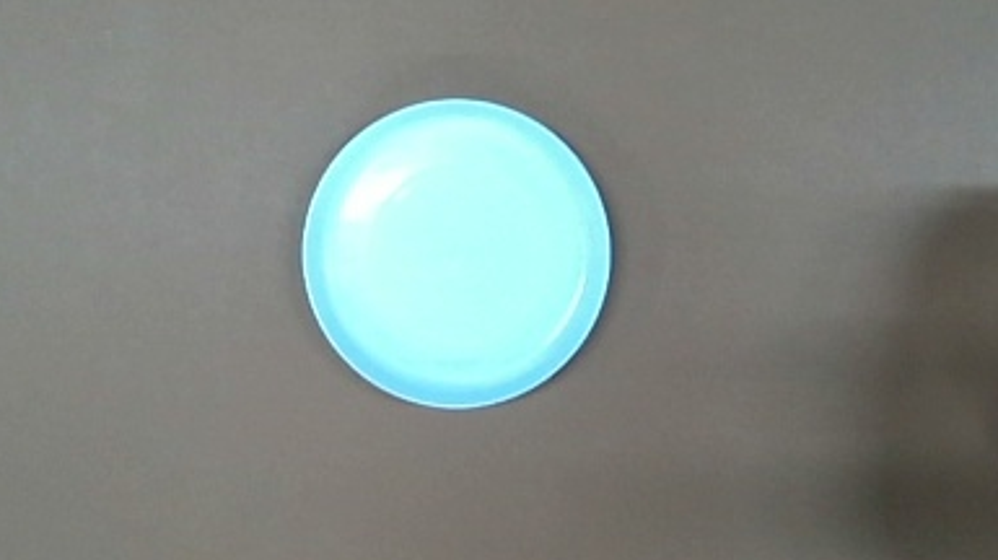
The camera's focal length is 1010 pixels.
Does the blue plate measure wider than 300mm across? no
